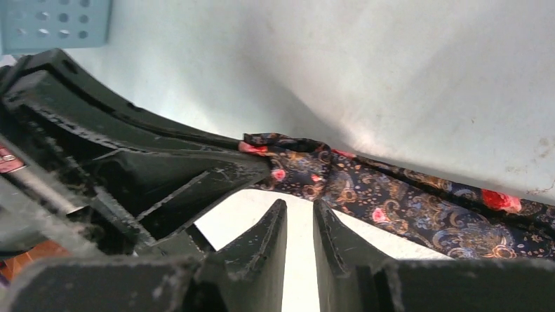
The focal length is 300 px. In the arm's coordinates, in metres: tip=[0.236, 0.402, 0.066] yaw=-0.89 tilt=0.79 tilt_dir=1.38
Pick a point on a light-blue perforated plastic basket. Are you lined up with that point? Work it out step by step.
Light-blue perforated plastic basket: at (44, 24)
Spot straight below the gripper: (342, 177)
Error right in the image ≈ -0.244 m
Error up in the image ≈ 0.102 m
Image right, in the arm's axes = (cos(yaw), sin(yaw)) = (cos(-0.89), sin(-0.89)) = (0.629, -0.777)
Image up, in the arm's axes = (-sin(yaw), cos(yaw)) = (0.777, 0.629)
Move = error right × image right + error up × image up = -0.244 × (0.629, -0.777) + 0.102 × (0.777, 0.629) = (-0.074, 0.254) m
Goal = tip + move = (0.236, 0.402) + (-0.074, 0.254) = (0.162, 0.656) m
Distance to move = √((-0.074)² + 0.254²) = 0.265 m
Lined up (within 0.02 m)? 0.265 ≥ 0.02, so no
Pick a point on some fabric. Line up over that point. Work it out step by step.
Fabric: at (471, 222)
Spot straight below the gripper: (342, 177)
Error right in the image ≈ 0.074 m
Error up in the image ≈ -0.011 m
Image right, in the arm's axes = (cos(yaw), sin(yaw)) = (cos(-0.89), sin(-0.89)) = (0.629, -0.777)
Image up, in the arm's axes = (-sin(yaw), cos(yaw)) = (0.777, 0.629)
Move = error right × image right + error up × image up = 0.074 × (0.629, -0.777) + (-0.011) × (0.777, 0.629) = (0.038, -0.064) m
Goal = tip + move = (0.236, 0.402) + (0.038, -0.064) = (0.274, 0.338) m
Distance to move = √(0.038² + (-0.064)²) = 0.074 m
Lined up to begin with (within 0.02 m)? 0.074 ≥ 0.02, so no
